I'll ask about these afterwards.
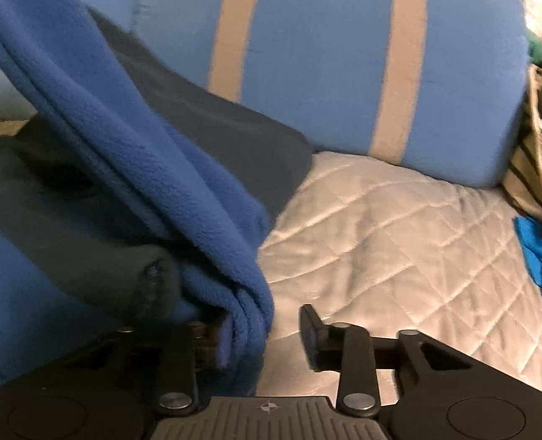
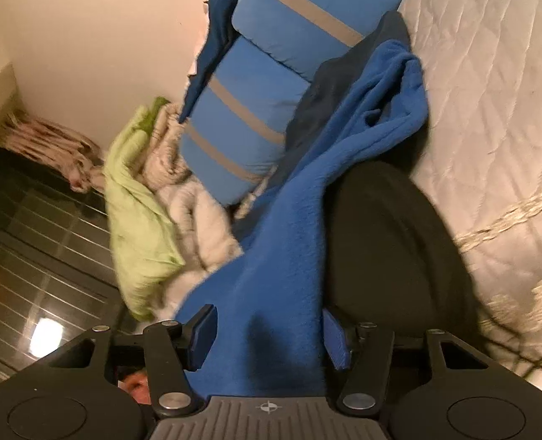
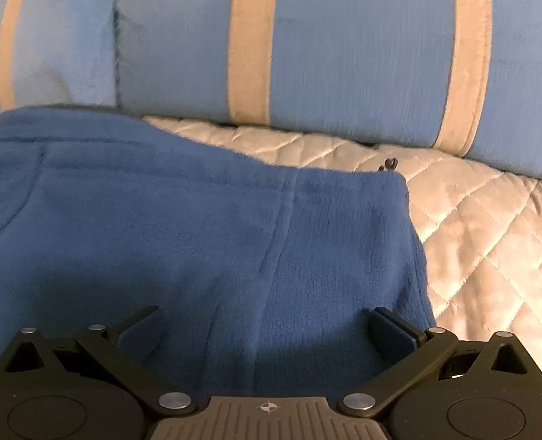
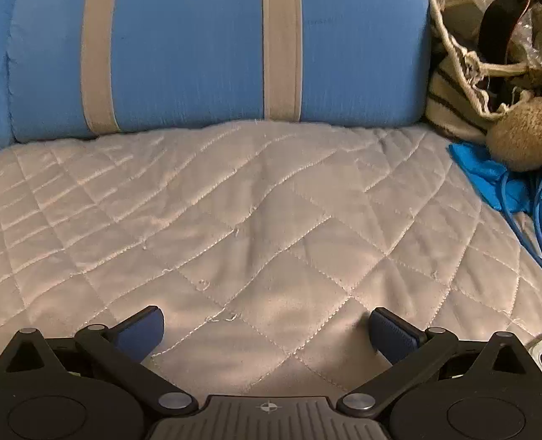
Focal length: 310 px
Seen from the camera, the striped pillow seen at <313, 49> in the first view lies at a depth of 34.5 cm.
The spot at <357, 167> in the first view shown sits 34.3 cm from the camera.
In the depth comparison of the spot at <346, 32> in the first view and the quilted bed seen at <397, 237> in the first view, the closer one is the quilted bed seen at <397, 237> in the first view.
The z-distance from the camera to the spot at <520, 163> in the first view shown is 32.3 cm.
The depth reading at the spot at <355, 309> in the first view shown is 20.9 cm.
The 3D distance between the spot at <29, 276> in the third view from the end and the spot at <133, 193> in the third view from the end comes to 155.2 cm.
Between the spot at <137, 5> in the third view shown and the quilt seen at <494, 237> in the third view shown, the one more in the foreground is the quilt seen at <494, 237> in the third view shown.
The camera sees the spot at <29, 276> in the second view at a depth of 175.6 cm.
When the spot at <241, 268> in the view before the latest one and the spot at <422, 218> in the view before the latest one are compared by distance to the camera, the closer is the spot at <241, 268> in the view before the latest one.
